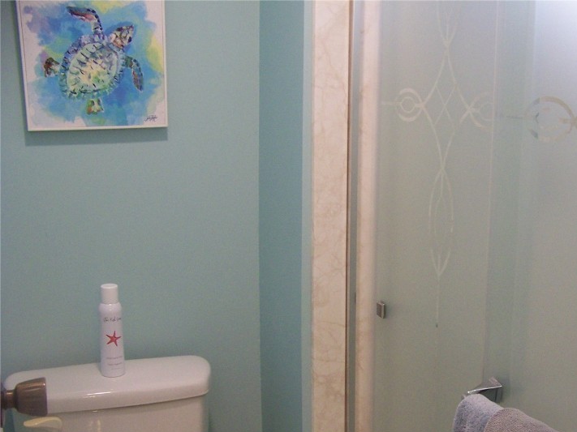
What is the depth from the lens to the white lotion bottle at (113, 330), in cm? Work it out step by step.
Opposite edges: (111, 283), (112, 377)
Physical size parallel to the image plane ≈ 20.6 cm
Size in pixels = √((112 − 111)² + (377 − 283)²) = 94 px
Focal length ≈ 860 px
Distance from the camera = focal length × physical size / size in pixels = 860 × 20.6 / 94 = 188.5 cm
